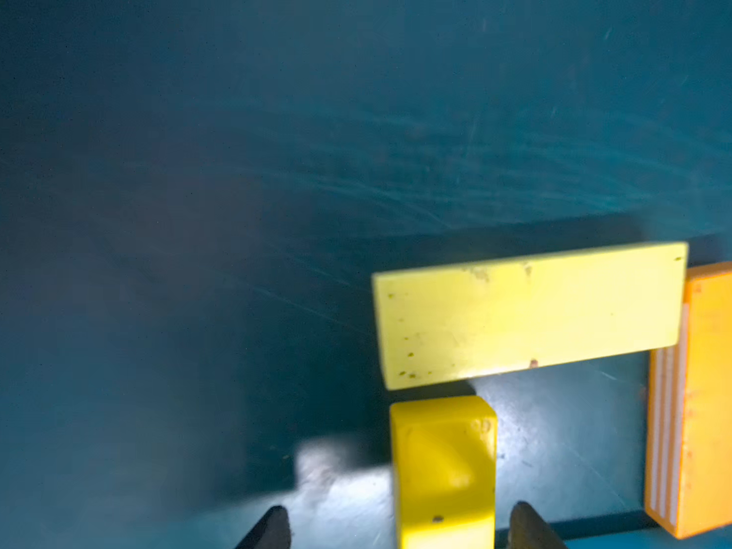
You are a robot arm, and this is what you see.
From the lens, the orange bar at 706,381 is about 4.2in away.
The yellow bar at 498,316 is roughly 1.2in across.
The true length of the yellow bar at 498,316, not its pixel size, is 3.6in.
